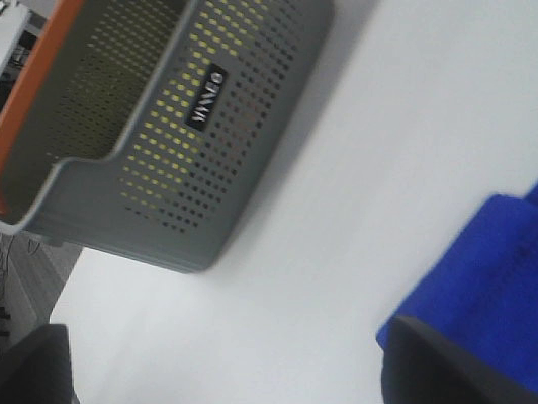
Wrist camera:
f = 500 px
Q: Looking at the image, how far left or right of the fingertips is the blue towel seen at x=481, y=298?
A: 0.140 metres to the right, more or less.
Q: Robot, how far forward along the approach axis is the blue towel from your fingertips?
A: 0.136 metres ahead.
